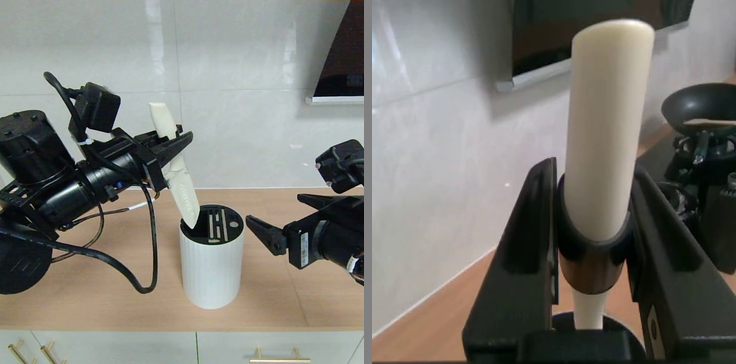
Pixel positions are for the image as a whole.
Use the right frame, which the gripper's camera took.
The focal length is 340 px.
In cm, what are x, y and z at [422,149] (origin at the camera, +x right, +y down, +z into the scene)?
(-25.9, -6.4, 67.8)

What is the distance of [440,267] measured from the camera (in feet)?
2.480

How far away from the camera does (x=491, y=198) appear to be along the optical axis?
832mm

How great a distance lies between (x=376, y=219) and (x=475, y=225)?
0.232m

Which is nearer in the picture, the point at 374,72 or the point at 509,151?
the point at 374,72

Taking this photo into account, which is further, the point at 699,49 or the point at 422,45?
the point at 699,49

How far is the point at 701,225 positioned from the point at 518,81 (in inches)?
19.65

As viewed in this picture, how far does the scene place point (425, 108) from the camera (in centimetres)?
66.6

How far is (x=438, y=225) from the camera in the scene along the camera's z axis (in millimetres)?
735

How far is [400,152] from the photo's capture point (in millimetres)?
644

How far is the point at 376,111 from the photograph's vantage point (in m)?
0.600

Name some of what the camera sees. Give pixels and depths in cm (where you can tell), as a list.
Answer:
- stove [729,174]: 88.8 cm
- knife handle [610,120]
- black frying pan [710,100]: 111.0 cm

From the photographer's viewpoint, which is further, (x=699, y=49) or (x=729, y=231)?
(x=699, y=49)

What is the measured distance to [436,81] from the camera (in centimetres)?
67.4

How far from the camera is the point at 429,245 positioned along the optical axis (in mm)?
727

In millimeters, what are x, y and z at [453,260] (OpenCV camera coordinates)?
(-231, 180, 778)

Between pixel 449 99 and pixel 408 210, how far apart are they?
238 millimetres

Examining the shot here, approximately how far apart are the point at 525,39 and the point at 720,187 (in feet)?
1.954
